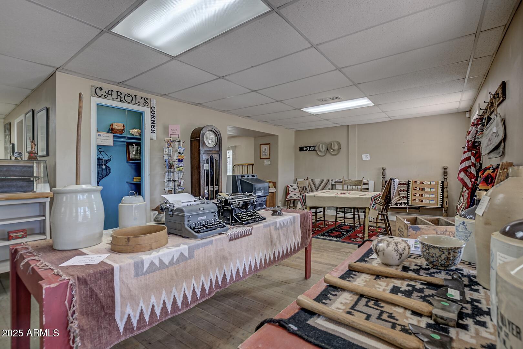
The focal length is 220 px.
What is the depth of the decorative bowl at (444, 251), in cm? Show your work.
Edges: (420, 246), (465, 246)
Real size ≈ 18.8 cm
Size in pixels = 465 - 420 = 45 px
Distance = focal length · real size / size in pixels = 220 · 18.8 / 45 = 91.9 cm
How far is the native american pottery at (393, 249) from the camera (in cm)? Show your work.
Edges: (372, 249), (410, 249)
Real size ≈ 19.6 cm
Size in pixels = 410 - 372 = 38 px
Distance = focal length · real size / size in pixels = 220 · 19.6 / 38 = 113.5 cm
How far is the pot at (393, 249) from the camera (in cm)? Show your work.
Edges: (372, 249), (410, 249)
Real size ≈ 19.5 cm
Size in pixels = 410 - 372 = 38 px
Distance = focal length · real size / size in pixels = 220 · 19.5 / 38 = 112.9 cm
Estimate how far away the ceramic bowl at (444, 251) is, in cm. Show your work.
Edges: (420, 245), (465, 245)
Real size ≈ 18.9 cm
Size in pixels = 465 - 420 = 45 px
Distance = focal length · real size / size in pixels = 220 · 18.9 / 45 = 92.4 cm
